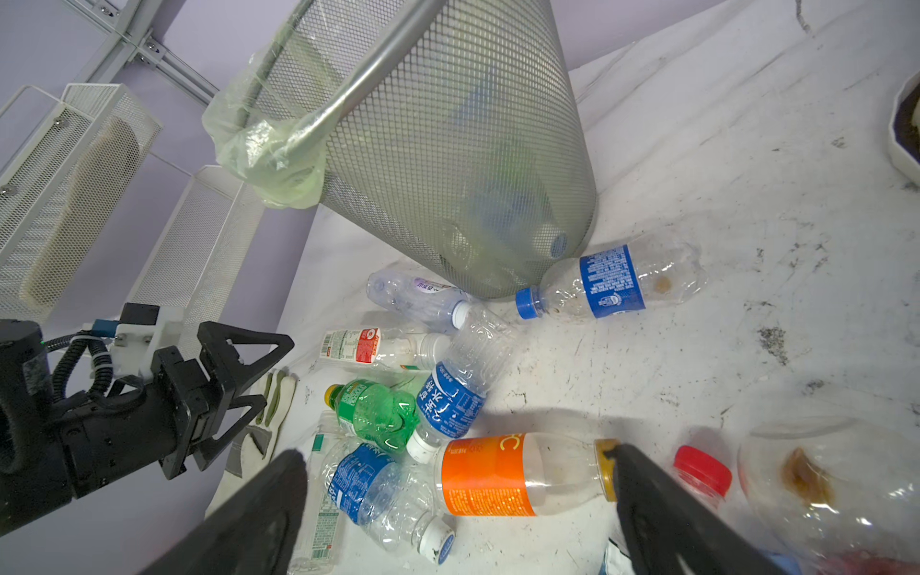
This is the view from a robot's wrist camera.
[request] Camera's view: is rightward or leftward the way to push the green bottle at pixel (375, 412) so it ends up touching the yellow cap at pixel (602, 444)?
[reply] Rightward
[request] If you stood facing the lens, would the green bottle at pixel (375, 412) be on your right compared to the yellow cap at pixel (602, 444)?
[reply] Yes
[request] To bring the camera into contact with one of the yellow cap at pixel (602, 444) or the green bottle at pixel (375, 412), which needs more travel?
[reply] The green bottle
